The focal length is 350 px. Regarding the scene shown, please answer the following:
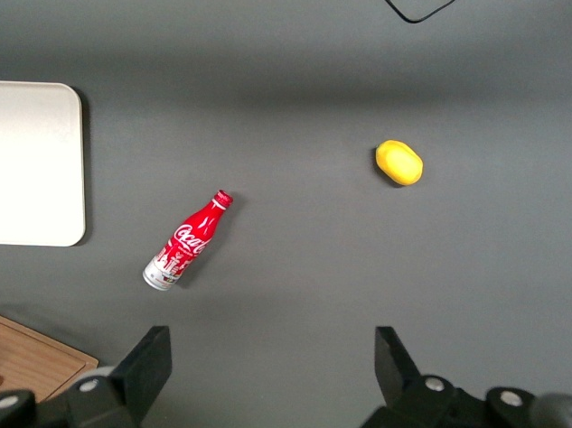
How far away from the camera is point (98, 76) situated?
0.568 meters

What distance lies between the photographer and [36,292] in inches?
24.15

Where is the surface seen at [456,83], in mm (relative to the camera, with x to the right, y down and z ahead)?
(278, -213, 559)

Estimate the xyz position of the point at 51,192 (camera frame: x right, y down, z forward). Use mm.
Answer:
(-397, -36, 591)

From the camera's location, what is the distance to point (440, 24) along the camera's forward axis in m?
0.549

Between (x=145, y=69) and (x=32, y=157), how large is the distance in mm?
244

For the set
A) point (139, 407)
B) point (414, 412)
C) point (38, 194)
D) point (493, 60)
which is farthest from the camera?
point (38, 194)

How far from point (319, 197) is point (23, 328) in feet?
1.863

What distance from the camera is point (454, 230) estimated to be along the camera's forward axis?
58.6cm

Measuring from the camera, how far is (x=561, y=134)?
1.856 ft

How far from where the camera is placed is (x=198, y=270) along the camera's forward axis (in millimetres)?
602

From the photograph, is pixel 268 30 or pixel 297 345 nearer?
pixel 268 30

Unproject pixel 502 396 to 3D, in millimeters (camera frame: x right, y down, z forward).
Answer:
(56, 47, 88)

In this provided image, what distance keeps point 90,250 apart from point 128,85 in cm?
28.8

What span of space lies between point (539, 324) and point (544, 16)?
0.516 metres

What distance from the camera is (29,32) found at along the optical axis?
56.1cm

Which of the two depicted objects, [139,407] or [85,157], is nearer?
[139,407]

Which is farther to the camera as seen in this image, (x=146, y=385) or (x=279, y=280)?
(x=279, y=280)

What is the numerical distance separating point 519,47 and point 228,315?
657mm

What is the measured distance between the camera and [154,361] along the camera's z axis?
125 mm

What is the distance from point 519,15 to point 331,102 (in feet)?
1.079

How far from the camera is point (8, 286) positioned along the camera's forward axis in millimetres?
613

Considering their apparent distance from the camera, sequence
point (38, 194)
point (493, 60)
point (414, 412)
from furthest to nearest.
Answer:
point (38, 194)
point (493, 60)
point (414, 412)
